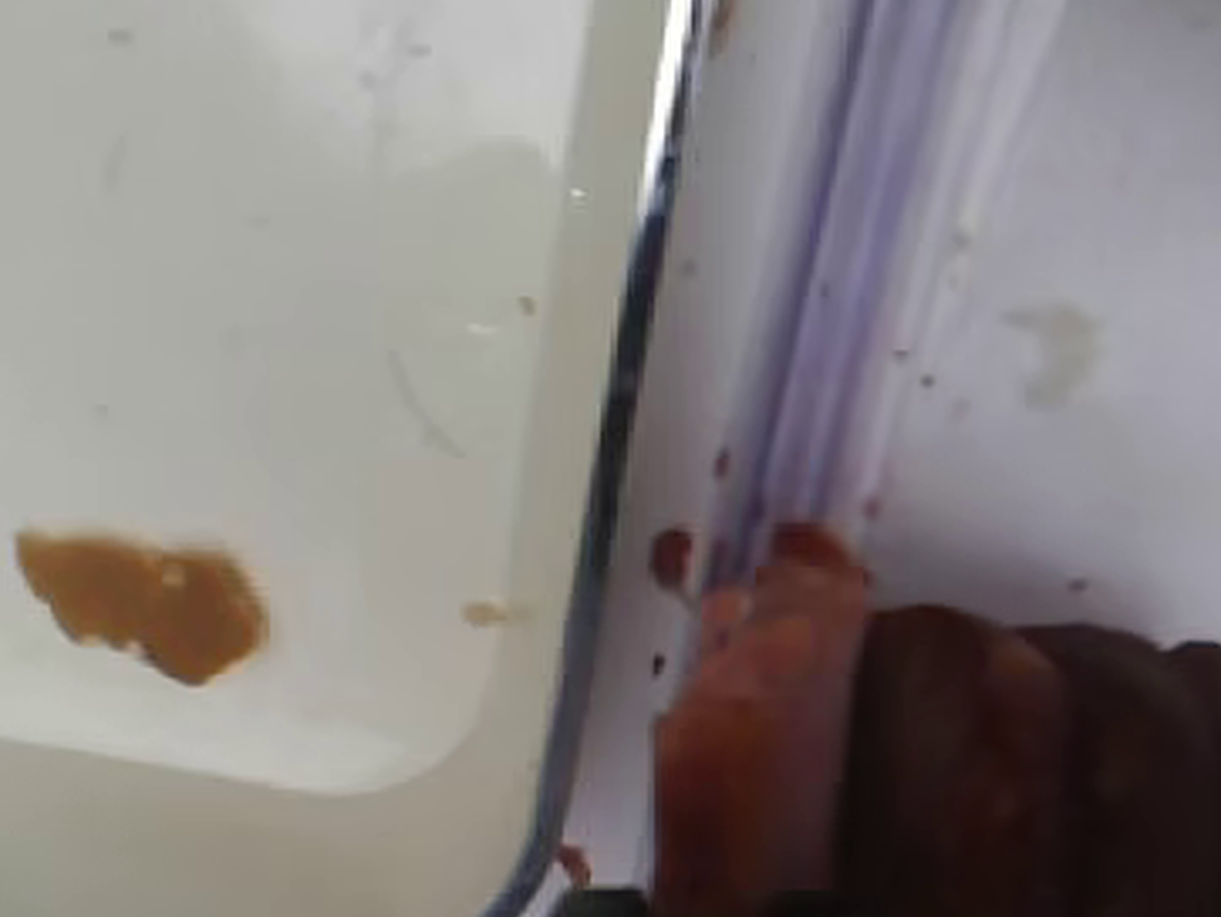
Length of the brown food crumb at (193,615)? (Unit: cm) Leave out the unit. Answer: 2.4
